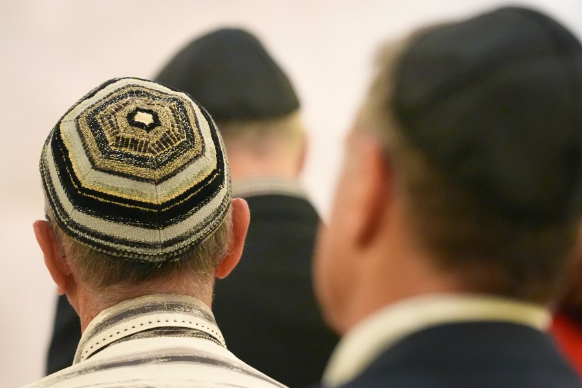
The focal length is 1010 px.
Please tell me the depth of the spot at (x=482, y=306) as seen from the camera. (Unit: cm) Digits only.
62.5
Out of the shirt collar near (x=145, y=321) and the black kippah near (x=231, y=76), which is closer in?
shirt collar
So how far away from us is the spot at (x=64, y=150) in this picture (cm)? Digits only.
86.1
